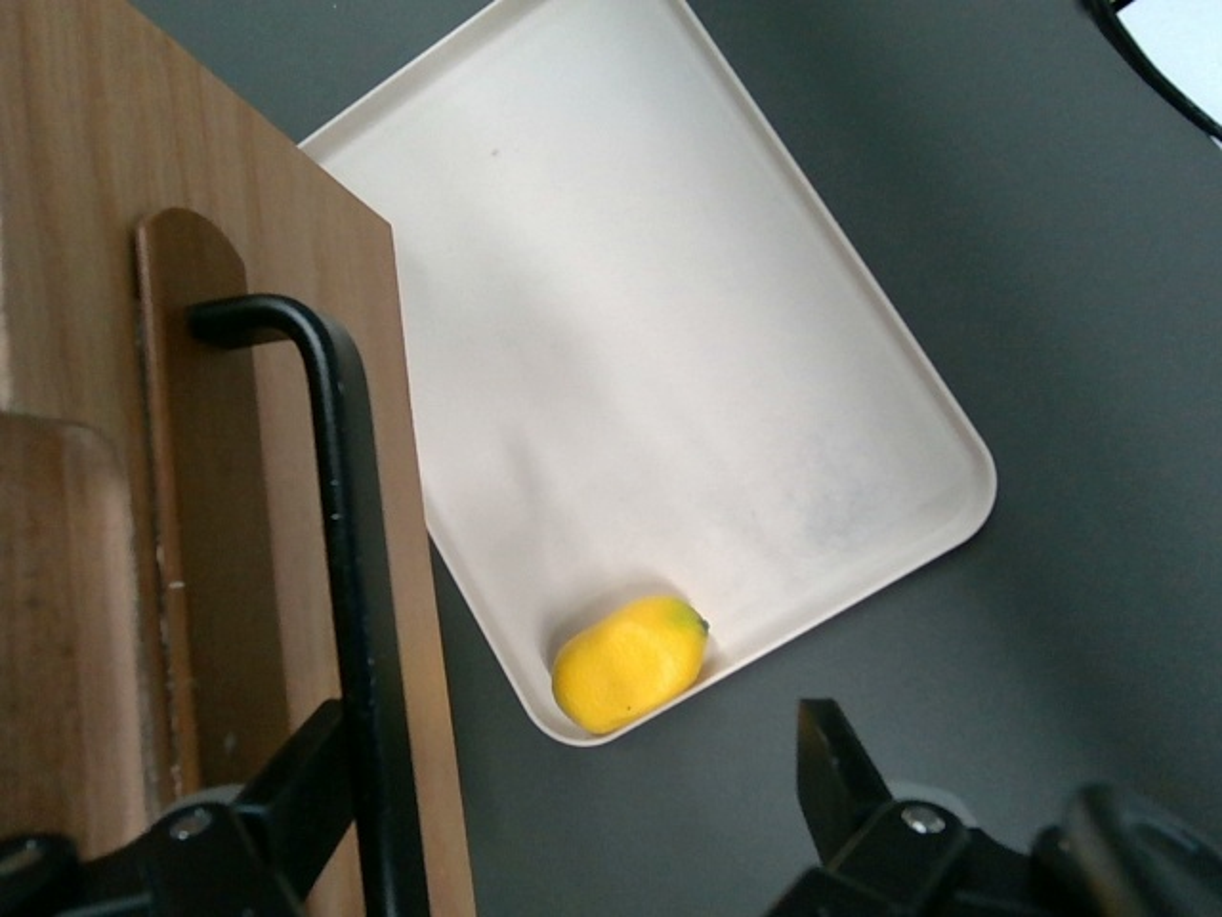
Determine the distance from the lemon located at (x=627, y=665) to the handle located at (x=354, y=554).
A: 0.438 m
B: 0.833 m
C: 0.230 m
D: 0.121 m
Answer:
C
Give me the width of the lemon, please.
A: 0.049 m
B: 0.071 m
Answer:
A
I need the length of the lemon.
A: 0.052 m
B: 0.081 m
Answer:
B
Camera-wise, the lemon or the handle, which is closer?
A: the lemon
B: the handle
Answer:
B
